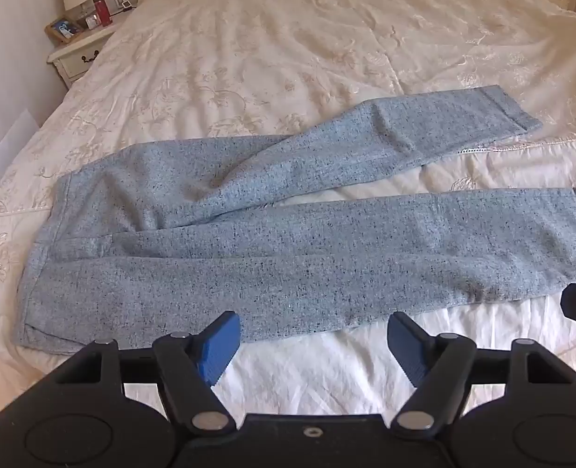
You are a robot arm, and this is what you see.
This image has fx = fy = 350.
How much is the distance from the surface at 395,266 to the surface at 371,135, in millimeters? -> About 233 mm.
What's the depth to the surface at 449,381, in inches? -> I'd say 3 in.
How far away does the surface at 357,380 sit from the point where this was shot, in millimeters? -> It's about 317 mm away.
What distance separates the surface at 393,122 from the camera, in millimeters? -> About 510 mm.
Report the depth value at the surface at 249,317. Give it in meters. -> Maybe 0.36 m.
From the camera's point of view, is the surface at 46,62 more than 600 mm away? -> yes
